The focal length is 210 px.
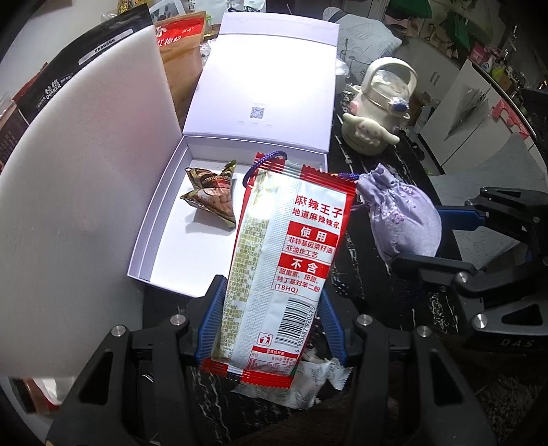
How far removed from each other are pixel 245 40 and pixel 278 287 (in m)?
0.403

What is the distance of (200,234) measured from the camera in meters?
0.290

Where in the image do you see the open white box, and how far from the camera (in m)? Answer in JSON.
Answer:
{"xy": [164, 213], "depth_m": 0.281}

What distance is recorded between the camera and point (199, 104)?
0.290 meters

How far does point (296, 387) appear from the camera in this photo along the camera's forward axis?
0.178 m

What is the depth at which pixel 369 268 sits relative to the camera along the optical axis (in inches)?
11.33

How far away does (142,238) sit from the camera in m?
0.233

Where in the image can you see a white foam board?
[85, 178]

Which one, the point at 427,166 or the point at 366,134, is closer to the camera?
the point at 366,134

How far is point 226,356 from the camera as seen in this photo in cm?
9.2

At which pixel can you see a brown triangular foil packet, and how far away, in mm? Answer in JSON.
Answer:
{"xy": [212, 191], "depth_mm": 264}

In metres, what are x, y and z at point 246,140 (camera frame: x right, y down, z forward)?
(-0.037, -0.118, 0.296)

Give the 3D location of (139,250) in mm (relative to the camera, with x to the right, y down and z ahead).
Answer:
(-165, 36, 226)

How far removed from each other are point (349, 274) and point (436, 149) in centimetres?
197.2

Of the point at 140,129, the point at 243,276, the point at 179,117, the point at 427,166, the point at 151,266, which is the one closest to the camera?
the point at 243,276

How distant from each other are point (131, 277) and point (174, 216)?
119 millimetres

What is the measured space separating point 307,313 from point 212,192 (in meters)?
0.208

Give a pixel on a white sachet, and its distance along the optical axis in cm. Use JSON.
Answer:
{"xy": [308, 381], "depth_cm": 18.0}

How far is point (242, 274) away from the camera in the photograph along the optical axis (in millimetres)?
97

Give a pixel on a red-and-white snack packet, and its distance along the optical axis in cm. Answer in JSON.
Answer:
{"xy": [287, 260], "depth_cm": 9.8}

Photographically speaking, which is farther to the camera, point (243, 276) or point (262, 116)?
point (262, 116)

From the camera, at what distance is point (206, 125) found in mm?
292
